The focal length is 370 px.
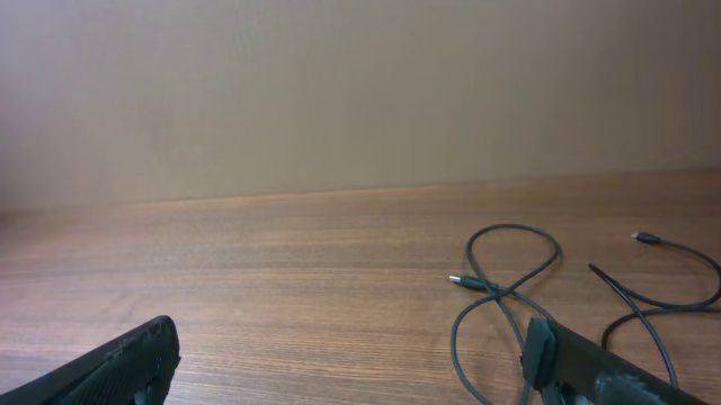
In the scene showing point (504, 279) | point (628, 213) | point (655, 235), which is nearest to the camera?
point (504, 279)

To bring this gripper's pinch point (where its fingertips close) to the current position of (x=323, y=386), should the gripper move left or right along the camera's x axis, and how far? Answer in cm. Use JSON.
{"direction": "left", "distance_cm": 2.7}

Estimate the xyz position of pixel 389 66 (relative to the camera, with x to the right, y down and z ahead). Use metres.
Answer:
(0.049, -0.203, 0.550)

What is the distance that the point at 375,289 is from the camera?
398mm

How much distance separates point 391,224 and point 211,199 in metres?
0.387

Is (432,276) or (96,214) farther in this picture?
(96,214)

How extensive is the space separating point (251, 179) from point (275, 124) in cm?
12.4

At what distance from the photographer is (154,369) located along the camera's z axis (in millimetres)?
84

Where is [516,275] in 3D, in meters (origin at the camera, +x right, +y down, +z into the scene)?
(0.169, 0.078, 0.385)

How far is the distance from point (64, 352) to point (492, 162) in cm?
61.0

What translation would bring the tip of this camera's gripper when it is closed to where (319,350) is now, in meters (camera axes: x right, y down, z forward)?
(-0.034, 0.101, 0.238)

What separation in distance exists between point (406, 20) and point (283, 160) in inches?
12.06

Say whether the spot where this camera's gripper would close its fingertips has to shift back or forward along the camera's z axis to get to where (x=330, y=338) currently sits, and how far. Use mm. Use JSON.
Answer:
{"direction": "forward", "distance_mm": 250}

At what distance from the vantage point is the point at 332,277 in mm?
428

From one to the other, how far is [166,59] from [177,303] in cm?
41.4

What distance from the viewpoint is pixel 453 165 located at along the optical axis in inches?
23.83

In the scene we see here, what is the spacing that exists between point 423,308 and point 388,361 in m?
0.070

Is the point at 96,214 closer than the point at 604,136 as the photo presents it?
No

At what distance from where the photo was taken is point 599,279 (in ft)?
1.178

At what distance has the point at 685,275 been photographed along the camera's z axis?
347mm

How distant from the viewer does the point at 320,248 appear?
0.492m

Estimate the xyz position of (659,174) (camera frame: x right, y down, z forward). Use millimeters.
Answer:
(446, -39, 533)

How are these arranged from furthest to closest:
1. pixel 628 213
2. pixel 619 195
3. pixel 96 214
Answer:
pixel 96 214
pixel 619 195
pixel 628 213

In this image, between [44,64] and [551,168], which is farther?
[44,64]

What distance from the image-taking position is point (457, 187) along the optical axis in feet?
1.956

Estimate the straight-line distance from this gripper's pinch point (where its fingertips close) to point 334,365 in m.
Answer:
0.247

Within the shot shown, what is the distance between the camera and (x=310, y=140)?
630 millimetres
